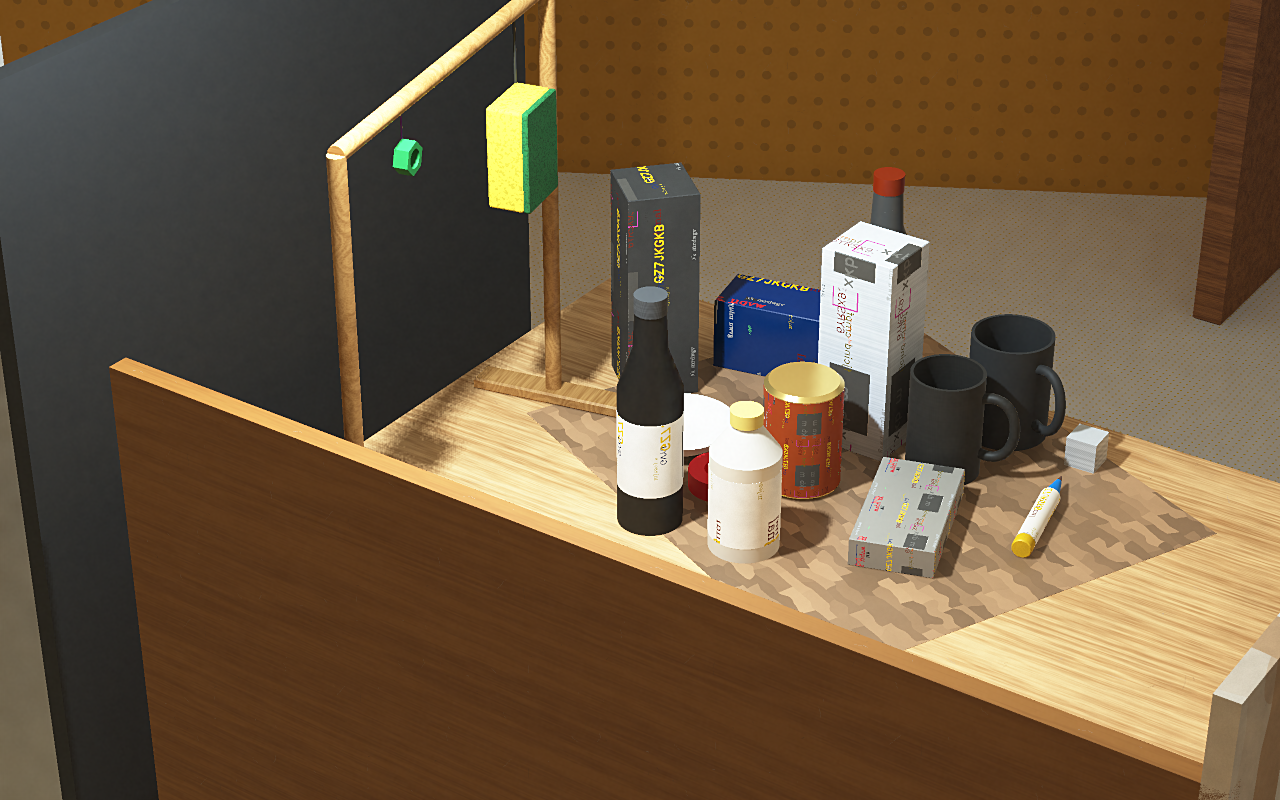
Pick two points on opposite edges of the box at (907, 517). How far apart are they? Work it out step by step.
Physical size ≈ 8.5 cm
Edge pixels: (864, 502), (949, 532)
Size in pixels = √((949 − 864)² + (532 − 502)²) = 90 px
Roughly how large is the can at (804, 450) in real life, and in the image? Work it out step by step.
Physical size ≈ 12.6 cm
Edge pixels: (804, 362), (804, 499)
Size in pixels = 499 − 362 = 137 px
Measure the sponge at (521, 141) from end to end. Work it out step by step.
Physical size ≈ 11.4 cm
Edge pixels: (520, 83), (523, 211)
Size in pixels = √((523 − 520)² + (211 − 83)²) = 128 px
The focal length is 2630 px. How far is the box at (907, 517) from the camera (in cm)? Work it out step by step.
Distance = focal length × physical size ÷ size in pixels = 2630 × 8.5 ÷ 90 = 248.4 cm
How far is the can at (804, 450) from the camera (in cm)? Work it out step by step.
Distance = focal length × physical size ÷ size in pixels = 2630 × 12.6 ÷ 137 = 241.9 cm
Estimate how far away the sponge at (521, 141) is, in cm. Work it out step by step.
Distance = focal length × physical size ÷ size in pixels = 2630 × 11.4 ÷ 128 = 234.2 cm
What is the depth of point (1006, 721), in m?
1.794
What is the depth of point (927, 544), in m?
2.312
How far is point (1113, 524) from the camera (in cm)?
239.2
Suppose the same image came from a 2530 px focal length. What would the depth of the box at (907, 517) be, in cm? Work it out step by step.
Distance = focal length × physical size ÷ size in pixels = 2530 × 8.5 ÷ 90 = 238.9 cm
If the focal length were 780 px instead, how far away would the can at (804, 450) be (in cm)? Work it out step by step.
Distance = focal length × physical size ÷ size in pixels = 780 × 12.6 ÷ 137 = 71.7 cm
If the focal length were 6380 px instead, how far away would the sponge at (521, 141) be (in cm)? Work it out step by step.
Distance = focal length × physical size ÷ size in pixels = 6380 × 11.4 ÷ 128 = 568.2 cm
